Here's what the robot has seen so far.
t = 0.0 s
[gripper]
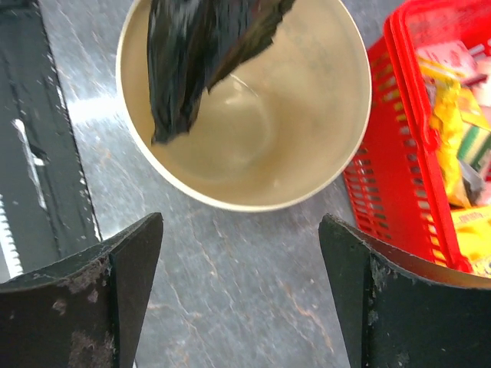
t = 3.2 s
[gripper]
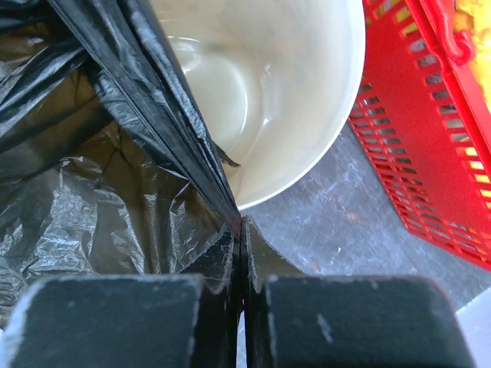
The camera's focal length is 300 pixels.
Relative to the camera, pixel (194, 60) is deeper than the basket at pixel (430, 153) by 3.3 in.
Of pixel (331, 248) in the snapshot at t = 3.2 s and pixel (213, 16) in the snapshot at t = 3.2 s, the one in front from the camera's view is pixel (213, 16) in the snapshot at t = 3.2 s.
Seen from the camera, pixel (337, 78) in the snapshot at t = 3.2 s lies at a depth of 9.0 in.
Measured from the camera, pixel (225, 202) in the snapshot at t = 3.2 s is 5.0 in away.
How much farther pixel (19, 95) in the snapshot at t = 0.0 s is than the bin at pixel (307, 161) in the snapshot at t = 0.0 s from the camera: 2.8 in.
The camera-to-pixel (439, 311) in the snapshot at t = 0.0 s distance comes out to 2.4 in.
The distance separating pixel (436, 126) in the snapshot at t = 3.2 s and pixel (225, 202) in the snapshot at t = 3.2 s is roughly 10.8 in.
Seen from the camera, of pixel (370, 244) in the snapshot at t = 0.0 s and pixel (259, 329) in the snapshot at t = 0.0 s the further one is pixel (259, 329) in the snapshot at t = 0.0 s.
